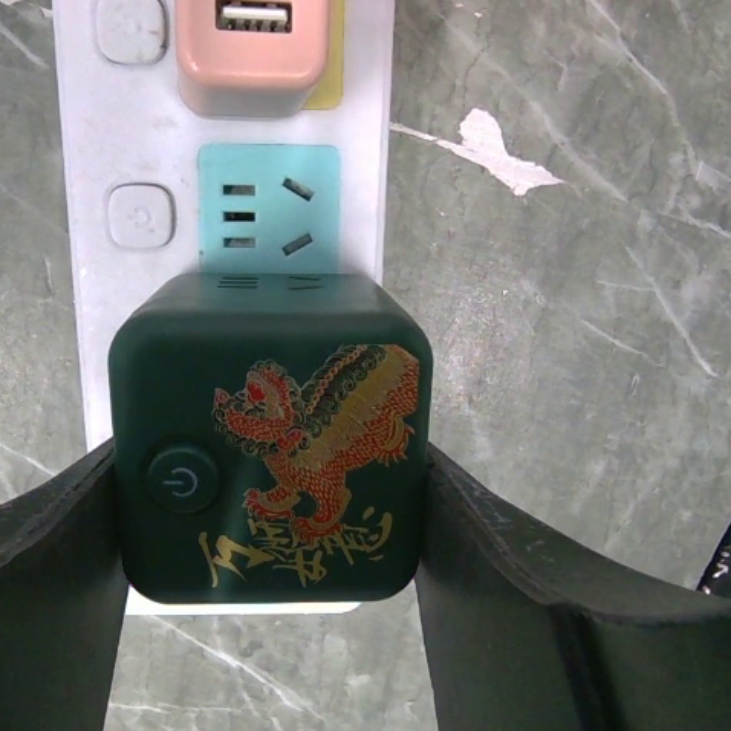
Toward which side of the frame must the power strip be moved to get to the orange dragon? Say left or right. right
The orange dragon doesn't move. Which direction in the frame, up or down, does the power strip have to travel to reach it? down
